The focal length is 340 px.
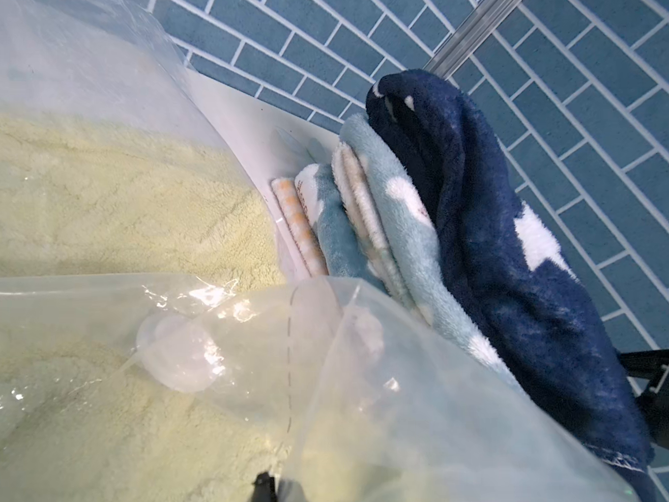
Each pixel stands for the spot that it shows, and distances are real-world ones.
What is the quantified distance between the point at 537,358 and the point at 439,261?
0.10 metres

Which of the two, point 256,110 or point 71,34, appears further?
point 256,110

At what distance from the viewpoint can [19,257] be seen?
0.494 feet

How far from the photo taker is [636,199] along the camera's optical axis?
53.7cm

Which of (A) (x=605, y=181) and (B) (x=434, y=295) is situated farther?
(A) (x=605, y=181)

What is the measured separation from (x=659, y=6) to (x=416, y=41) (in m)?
0.29

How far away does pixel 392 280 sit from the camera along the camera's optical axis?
32.2 cm

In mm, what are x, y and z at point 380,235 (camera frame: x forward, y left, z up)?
(330, -40, 11)

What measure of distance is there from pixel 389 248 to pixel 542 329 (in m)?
0.13

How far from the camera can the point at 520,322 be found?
0.921ft

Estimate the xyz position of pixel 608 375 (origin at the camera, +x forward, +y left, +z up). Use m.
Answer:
(0.266, -0.188, -0.083)

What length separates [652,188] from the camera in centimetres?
52.8

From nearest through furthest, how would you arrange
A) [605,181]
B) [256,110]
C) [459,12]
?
[256,110], [605,181], [459,12]

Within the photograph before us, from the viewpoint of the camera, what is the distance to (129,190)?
0.21m

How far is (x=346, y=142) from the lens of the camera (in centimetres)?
36.2

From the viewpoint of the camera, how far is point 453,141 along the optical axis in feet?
1.00

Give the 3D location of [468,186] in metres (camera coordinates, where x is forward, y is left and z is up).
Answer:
(0.301, -0.104, 0.046)

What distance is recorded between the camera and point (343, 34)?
0.55 metres

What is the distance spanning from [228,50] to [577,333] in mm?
480

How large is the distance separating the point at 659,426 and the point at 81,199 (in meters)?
0.44

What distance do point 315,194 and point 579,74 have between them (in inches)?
17.75

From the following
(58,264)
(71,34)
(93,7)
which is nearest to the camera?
(58,264)

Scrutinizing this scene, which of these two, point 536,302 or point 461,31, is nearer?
point 536,302
